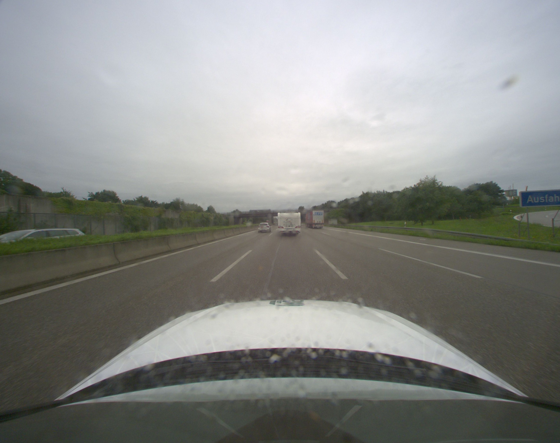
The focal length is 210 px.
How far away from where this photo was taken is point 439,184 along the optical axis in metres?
40.6

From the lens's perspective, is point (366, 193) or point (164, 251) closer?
point (164, 251)

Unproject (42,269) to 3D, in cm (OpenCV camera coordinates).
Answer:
(-633, 127, 550)

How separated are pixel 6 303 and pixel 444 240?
20.4 meters

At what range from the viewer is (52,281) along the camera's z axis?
559cm

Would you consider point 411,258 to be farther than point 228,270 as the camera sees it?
Yes

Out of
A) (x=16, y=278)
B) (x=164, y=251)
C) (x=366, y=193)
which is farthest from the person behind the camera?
(x=366, y=193)

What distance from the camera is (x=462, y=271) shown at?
20.0 feet

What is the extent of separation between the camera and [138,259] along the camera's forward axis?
344 inches

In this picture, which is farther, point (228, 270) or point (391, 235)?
point (391, 235)

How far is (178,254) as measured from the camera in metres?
10.2

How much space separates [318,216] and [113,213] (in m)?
40.0

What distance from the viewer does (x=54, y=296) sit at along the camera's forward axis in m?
4.43

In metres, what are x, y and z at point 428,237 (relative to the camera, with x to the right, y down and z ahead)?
(12.33, 1.44, 17.83)

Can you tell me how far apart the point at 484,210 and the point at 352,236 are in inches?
2895

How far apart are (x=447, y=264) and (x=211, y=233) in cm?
1604

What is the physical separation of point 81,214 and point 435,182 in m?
63.4

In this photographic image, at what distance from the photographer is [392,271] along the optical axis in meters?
6.25

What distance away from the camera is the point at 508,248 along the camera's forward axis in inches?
425

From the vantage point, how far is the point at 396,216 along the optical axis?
6919 centimetres

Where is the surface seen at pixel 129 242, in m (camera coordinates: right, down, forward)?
(-6.36, 0.89, 8.60)

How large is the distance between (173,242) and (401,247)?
41.9ft

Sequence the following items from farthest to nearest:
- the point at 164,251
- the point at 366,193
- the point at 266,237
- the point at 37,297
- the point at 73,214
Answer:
the point at 366,193
the point at 73,214
the point at 266,237
the point at 164,251
the point at 37,297
